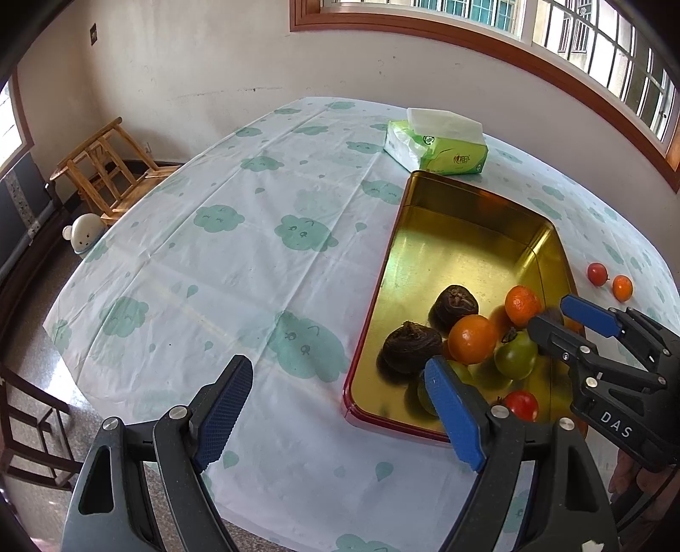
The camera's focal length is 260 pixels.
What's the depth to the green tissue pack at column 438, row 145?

Roughly 28.6 cm

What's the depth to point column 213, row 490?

Roughly 12.0 cm

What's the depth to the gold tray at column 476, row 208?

Roughly 24.8 cm

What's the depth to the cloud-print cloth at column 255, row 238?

Roughly 24.6 cm

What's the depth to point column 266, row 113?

Roughly 88.1 cm

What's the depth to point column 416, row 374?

Roughly 17.3 cm

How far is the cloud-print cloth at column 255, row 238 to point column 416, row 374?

Roughly 19.1 cm

